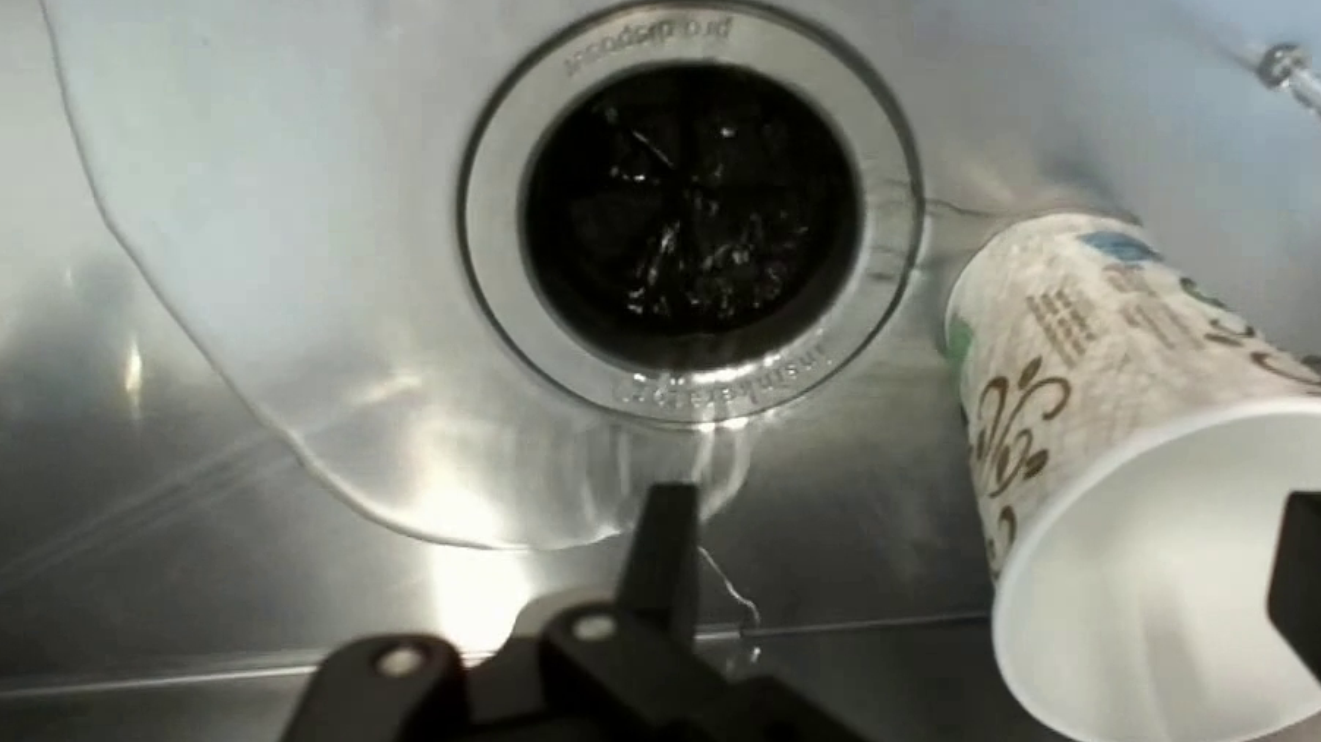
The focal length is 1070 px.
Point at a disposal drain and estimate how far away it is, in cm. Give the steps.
Pixel: (693, 218)
Opposite edges: (490, 111), (887, 309)
Span in pixels = sqrt((887 - 490)^2 + (309 - 111)^2) = 444 px
True span: about 11.6 cm
Distance = focal length * true span / span in pixels = 1070 * 11.6 / 444 = 28.0 cm
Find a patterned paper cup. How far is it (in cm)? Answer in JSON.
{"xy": [1125, 372], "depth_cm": 20.3}
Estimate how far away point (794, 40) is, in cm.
25.7
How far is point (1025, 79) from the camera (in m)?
0.268
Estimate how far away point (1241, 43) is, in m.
0.269
